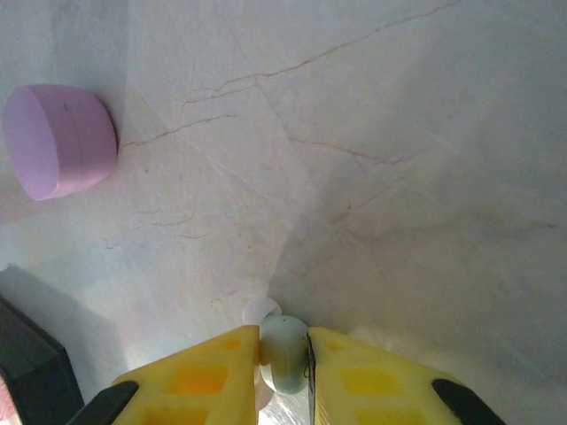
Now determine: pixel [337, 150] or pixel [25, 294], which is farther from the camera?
Pixel [25, 294]
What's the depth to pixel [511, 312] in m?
0.065 metres
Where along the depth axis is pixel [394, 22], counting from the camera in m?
0.063 metres
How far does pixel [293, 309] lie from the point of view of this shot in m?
0.102 metres
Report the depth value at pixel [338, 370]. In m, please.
0.067 metres
